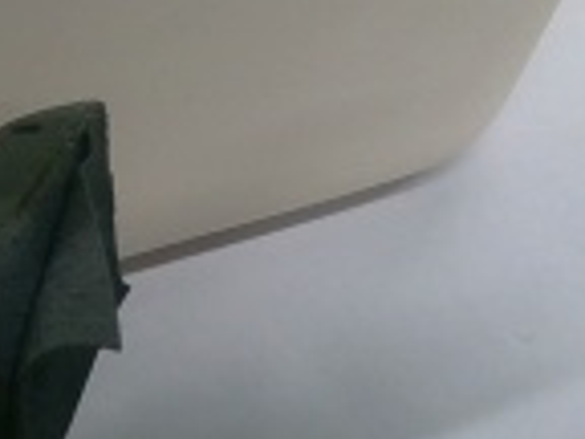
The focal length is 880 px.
**Question:** Range to point [274, 319]?
1) 16.8cm
2) 59.9cm
3) 31.7cm
**Answer:** 1)

**Question:** How do point [278, 128] and point [452, 189] compare, which is closer to the camera?
1) point [452, 189]
2) point [278, 128]
**Answer:** 2)

**Question:** Can you tell how far point [123, 249] is from the camera?
1) 10.5cm
2) 16.1cm
3) 6.8cm
**Answer:** 2)

